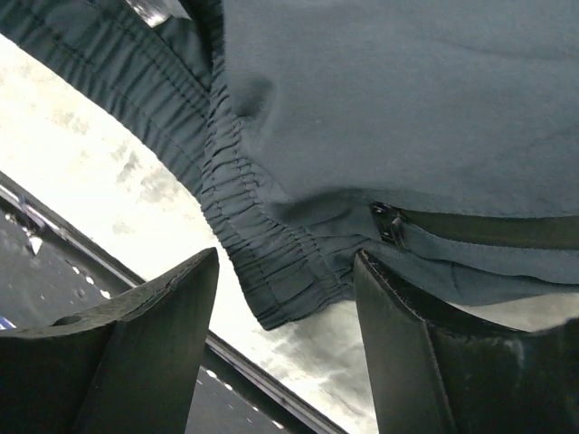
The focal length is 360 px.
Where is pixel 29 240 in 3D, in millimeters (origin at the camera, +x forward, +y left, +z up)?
(215, 164, -16)

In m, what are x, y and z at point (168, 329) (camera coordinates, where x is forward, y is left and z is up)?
(0.095, 0.034, -0.031)

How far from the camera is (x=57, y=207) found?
0.686 feet

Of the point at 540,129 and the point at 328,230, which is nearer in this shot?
the point at 540,129

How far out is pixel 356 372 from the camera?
0.533 ft

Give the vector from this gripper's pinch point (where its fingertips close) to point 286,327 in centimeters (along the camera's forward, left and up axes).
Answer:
(2.1, 0.0, -3.6)

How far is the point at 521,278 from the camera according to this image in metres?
0.12

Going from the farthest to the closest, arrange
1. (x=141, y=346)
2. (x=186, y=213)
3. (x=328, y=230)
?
(x=186, y=213) > (x=328, y=230) > (x=141, y=346)

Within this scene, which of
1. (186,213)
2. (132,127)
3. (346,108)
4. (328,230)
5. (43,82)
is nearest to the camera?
(346,108)

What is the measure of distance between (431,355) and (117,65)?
16.1 cm

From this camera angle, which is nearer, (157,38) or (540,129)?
(540,129)

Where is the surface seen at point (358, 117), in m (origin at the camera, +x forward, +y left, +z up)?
(0.103, -0.018, 0.029)

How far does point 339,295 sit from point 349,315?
13mm

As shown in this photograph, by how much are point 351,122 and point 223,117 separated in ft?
0.21

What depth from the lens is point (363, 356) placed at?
161mm

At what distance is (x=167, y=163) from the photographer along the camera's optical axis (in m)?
0.17

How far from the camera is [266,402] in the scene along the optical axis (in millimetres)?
177

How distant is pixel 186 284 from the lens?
0.11 meters

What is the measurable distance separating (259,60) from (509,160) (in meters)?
0.08

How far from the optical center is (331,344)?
0.542ft

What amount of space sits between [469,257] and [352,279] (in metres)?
0.05

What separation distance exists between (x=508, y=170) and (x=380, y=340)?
59 millimetres

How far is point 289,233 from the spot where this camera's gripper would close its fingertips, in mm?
11

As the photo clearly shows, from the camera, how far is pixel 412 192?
105 mm

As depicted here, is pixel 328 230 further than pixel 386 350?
Yes

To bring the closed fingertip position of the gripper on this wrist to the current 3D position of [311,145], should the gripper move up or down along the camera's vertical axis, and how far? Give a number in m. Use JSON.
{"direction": "up", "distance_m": 0.041}

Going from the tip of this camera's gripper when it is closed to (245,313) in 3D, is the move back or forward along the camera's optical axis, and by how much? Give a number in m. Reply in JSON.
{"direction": "forward", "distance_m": 0.028}
